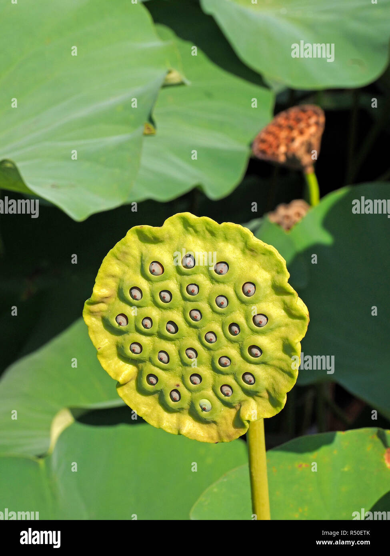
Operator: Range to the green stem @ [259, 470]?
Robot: 36.8 centimetres.
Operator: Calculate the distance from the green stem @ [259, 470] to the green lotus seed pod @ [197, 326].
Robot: 7.8 centimetres.
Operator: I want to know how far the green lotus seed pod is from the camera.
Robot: 35.2 centimetres.
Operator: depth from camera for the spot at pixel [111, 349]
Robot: 36.1 centimetres.
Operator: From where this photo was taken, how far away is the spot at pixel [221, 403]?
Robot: 35.6 centimetres.
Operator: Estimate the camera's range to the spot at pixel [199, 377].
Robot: 35.4 centimetres.
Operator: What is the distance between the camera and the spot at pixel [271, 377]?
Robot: 34.7 centimetres.
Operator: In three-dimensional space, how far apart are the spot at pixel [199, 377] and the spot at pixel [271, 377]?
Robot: 3.4 centimetres.
